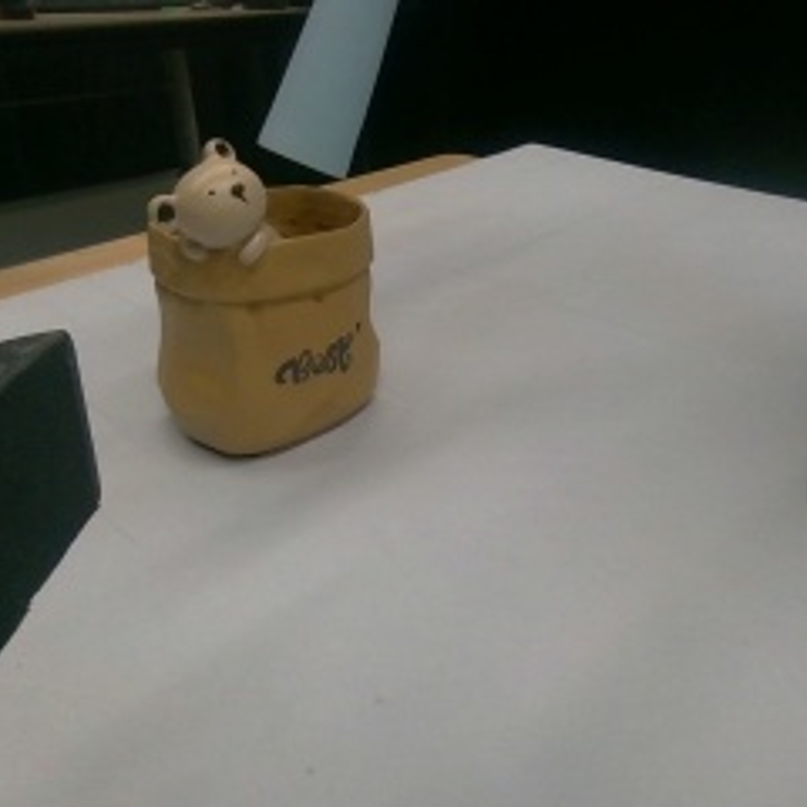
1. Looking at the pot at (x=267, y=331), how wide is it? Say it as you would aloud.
Seven centimetres.
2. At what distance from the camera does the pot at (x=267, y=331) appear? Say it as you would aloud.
Twenty-four centimetres.
